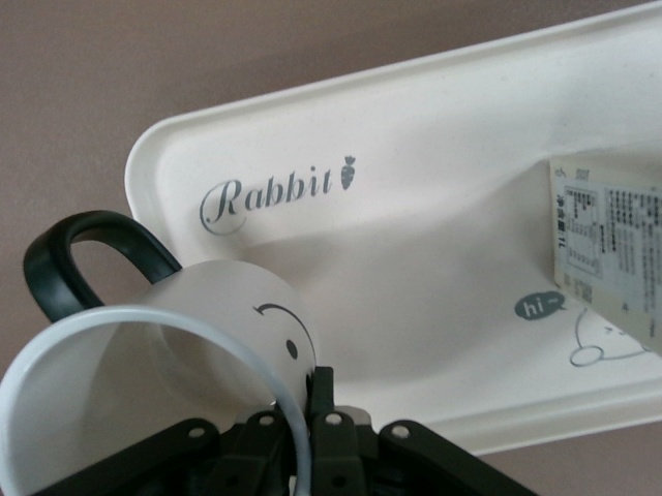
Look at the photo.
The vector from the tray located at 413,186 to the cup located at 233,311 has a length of 12.5 cm.
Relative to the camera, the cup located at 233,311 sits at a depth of 12.4 cm.
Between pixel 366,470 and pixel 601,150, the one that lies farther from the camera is pixel 601,150.
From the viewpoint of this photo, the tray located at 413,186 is 21.1 cm away.
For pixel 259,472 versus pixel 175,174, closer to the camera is pixel 259,472.
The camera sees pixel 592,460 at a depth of 25.0 cm.
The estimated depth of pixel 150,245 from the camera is 15.5 cm.
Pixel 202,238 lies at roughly 21.8 cm from the camera.
